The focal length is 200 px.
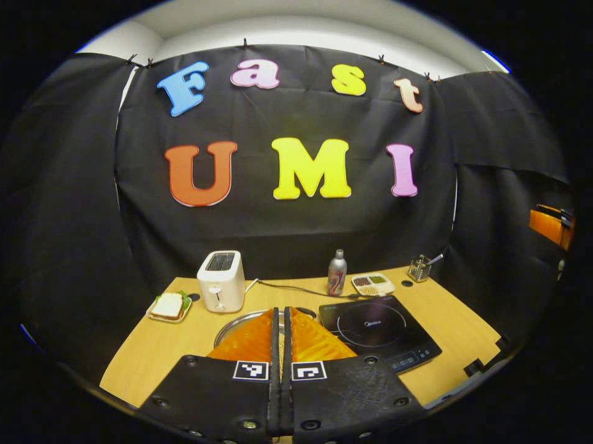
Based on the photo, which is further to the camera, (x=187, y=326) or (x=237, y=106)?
(x=237, y=106)

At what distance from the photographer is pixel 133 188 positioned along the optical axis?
649mm

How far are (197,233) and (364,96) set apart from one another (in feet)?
3.459

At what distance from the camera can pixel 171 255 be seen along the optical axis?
77.2cm

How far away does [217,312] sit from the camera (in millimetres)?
533

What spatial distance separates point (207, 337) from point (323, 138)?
0.913 meters

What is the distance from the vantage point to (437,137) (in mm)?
737

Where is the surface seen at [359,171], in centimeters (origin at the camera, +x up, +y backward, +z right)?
(25.8, -82.5, 28.4)

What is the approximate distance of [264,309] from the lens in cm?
57.2

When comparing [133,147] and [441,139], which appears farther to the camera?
[441,139]

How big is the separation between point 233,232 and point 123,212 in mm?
546

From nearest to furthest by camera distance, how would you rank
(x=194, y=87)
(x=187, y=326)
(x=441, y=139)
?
(x=187, y=326), (x=194, y=87), (x=441, y=139)

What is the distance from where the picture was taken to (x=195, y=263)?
805 mm

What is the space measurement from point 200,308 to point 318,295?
409mm

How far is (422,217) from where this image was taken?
33.19 inches

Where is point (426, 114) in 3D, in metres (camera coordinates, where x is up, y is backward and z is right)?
(0.642, -0.720, 0.693)

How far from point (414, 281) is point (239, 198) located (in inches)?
31.41

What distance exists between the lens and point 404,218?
0.891 meters

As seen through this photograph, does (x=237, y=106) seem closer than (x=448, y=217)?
Yes

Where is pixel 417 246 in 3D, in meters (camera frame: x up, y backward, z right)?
(-0.142, -0.871, 0.624)

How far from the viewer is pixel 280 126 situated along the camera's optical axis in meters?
0.717

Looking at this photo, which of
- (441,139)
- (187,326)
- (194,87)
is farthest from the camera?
(441,139)

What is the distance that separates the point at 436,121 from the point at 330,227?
2.899 ft
